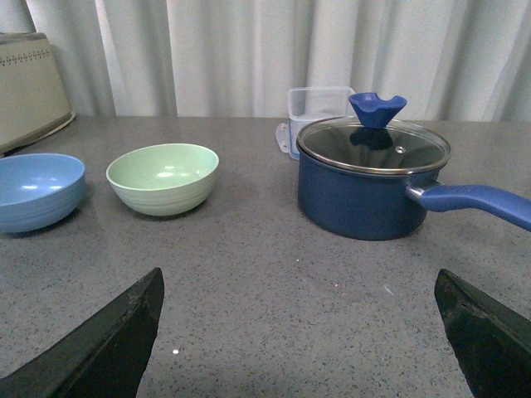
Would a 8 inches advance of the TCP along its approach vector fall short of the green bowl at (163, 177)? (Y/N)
Y
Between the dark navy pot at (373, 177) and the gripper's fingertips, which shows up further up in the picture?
The dark navy pot at (373, 177)
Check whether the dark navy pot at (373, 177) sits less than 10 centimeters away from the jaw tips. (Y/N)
N
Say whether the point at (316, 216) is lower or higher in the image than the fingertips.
Higher
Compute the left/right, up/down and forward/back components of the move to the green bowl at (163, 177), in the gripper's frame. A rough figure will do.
Left by 6 inches / down by 5 inches / forward by 14 inches
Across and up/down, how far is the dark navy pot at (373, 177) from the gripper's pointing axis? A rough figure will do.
Right by 4 inches / down by 3 inches
